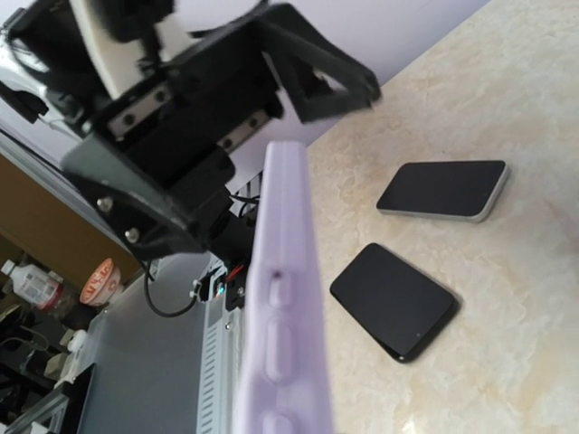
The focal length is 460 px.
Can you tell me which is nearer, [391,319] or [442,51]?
[391,319]

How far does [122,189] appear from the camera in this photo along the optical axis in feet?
0.580

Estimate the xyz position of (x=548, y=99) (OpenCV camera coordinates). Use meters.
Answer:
(0.270, -0.122, 0.427)

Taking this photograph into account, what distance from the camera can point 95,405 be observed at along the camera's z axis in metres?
0.696

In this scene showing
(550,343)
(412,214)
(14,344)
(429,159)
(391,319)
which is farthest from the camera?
(14,344)

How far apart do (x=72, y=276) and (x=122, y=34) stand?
1.644 metres

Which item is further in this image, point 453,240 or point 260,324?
point 453,240

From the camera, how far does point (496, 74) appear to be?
0.519 m

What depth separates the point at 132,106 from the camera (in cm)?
21.8

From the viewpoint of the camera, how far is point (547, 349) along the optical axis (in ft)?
0.921

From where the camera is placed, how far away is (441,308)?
1.171ft

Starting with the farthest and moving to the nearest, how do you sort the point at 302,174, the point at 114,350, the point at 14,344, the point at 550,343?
the point at 14,344 > the point at 114,350 > the point at 550,343 > the point at 302,174

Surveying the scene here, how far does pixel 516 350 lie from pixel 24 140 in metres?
0.814

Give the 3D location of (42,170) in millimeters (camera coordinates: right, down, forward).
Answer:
(-444, -86, 783)

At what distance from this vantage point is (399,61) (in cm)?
72.9

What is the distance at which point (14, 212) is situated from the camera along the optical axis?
1.518 meters

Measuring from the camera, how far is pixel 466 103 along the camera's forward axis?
0.526 meters

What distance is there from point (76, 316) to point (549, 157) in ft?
3.128

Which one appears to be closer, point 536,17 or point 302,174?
point 302,174

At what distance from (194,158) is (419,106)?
439 millimetres

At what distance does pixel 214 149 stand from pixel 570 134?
0.332 metres

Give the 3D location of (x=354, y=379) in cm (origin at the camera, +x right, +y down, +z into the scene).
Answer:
(6.0, 14.0, 38.5)

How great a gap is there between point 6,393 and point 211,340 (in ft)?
10.627
